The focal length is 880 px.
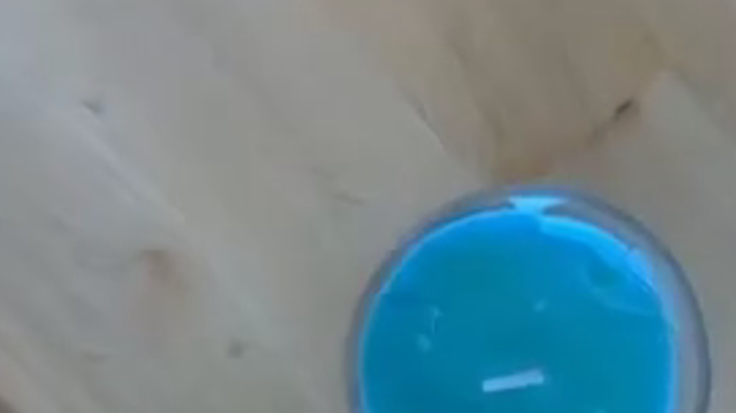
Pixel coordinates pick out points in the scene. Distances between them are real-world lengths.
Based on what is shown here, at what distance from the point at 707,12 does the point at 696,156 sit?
0.029 metres

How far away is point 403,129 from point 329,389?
5.0 centimetres

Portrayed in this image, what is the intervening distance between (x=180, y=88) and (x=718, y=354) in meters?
0.111

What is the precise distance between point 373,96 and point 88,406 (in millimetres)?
75

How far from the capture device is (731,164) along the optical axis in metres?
0.167

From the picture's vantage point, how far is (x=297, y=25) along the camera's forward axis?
16.9 centimetres

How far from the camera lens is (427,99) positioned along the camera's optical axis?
0.550 feet

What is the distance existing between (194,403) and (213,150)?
0.148 feet

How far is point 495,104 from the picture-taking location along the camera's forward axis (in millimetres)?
168

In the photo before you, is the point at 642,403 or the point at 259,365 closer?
the point at 642,403

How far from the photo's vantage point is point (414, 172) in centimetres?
16.5

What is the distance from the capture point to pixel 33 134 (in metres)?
0.165

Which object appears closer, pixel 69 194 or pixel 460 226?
pixel 460 226

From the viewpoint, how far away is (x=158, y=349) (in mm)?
159

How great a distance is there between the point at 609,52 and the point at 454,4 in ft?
0.102

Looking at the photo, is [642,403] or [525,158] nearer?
[642,403]

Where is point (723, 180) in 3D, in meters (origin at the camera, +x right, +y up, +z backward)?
(0.070, 0.005, -0.166)

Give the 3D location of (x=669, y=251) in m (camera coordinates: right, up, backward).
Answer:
(0.058, -0.008, -0.163)

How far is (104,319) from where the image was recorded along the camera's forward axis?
15.9 cm

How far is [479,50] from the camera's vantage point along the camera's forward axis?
0.169 meters

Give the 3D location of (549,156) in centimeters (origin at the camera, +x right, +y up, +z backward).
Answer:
(3.5, 0.9, -16.6)
